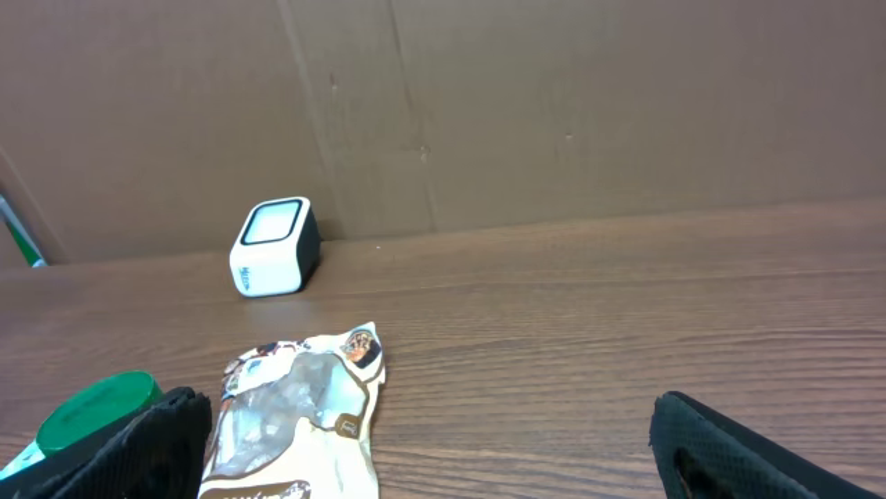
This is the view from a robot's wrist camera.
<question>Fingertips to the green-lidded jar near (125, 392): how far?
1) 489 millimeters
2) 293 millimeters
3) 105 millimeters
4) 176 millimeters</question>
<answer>2) 293 millimeters</answer>
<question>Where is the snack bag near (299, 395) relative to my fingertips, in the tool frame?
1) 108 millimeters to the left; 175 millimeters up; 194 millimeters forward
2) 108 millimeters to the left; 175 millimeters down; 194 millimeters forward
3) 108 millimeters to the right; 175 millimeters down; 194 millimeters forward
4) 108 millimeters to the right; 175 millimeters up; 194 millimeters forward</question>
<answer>2) 108 millimeters to the left; 175 millimeters down; 194 millimeters forward</answer>
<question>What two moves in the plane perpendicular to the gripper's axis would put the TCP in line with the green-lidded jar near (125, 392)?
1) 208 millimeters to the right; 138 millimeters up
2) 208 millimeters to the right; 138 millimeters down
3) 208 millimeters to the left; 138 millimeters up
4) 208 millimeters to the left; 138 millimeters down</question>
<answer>4) 208 millimeters to the left; 138 millimeters down</answer>
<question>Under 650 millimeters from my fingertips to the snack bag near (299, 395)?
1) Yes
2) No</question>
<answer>1) Yes</answer>
